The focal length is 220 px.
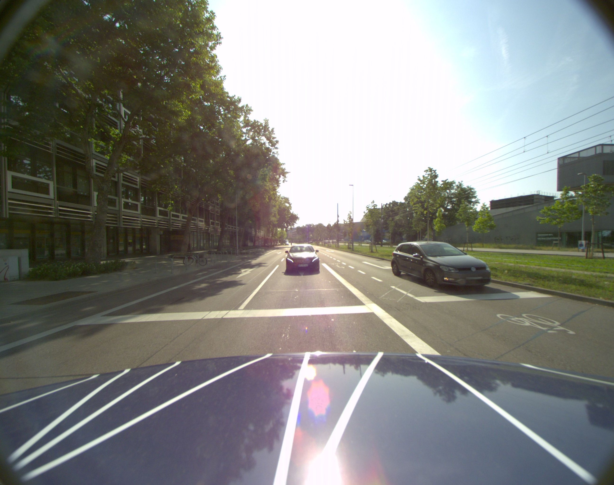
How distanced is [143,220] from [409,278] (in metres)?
24.5

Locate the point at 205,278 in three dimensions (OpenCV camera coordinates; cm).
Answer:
(-527, 171, 1110)

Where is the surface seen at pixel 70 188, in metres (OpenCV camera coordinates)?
(-17.77, -4.22, 16.13)

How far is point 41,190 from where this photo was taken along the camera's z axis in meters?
13.9

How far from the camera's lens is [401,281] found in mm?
8566

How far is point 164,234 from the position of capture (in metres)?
32.2

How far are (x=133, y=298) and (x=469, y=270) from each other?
1043 cm

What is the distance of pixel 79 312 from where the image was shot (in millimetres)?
5824

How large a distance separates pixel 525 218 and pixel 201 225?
178 ft

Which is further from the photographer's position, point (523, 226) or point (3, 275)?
point (523, 226)

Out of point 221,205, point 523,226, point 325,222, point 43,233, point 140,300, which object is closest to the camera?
point 140,300

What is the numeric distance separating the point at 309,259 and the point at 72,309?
8755mm

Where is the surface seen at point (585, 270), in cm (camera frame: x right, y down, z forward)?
(1193, 111, 928)

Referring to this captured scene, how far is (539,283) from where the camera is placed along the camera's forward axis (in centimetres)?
674

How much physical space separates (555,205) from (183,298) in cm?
4217

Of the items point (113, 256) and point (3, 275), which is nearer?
point (3, 275)

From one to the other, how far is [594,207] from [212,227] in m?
44.0

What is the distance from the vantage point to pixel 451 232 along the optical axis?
2212 inches

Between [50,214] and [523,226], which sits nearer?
[50,214]

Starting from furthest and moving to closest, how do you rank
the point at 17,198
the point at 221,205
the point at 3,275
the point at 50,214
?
the point at 221,205 → the point at 50,214 → the point at 17,198 → the point at 3,275

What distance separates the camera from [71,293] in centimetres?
739

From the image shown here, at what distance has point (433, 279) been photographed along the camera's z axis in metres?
6.56

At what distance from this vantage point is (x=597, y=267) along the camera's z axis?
34.4 ft
